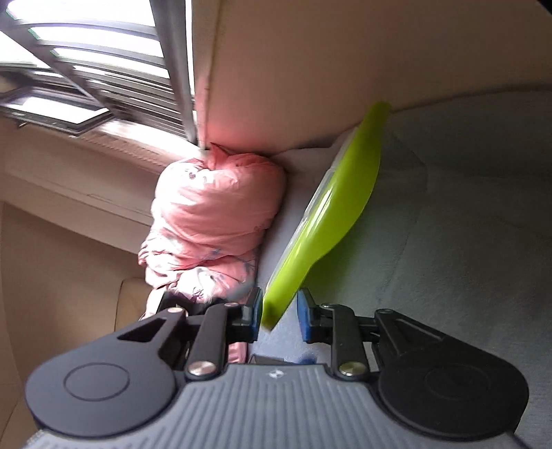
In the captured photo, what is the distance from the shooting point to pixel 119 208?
143.1cm

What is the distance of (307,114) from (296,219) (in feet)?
1.120

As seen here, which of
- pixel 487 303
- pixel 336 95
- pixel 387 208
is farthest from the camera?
pixel 387 208

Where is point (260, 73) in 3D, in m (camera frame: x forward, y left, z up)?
(0.275, 0.023, 0.203)

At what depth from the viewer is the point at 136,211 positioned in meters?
1.474

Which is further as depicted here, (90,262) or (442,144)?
(90,262)

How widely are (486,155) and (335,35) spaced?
173 millimetres

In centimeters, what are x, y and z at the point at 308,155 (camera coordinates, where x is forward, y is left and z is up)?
(52.7, -6.2, 17.2)

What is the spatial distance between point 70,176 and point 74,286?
99.0 centimetres

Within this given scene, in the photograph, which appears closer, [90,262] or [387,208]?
[387,208]

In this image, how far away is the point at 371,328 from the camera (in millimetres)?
85

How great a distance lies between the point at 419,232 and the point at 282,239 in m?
0.460

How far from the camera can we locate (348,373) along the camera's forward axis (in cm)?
5.6

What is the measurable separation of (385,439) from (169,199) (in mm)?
775

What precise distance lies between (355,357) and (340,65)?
248 millimetres

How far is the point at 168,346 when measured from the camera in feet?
0.215

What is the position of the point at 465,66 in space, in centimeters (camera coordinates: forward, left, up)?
(12.0, -13.9, 12.6)

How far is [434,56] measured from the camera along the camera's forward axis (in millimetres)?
131

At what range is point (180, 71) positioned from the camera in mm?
388

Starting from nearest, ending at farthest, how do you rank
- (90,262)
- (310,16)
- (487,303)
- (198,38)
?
(310,16)
(487,303)
(198,38)
(90,262)

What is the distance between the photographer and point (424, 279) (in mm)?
255

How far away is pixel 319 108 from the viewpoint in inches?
12.72

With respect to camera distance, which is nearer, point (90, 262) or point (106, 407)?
point (106, 407)
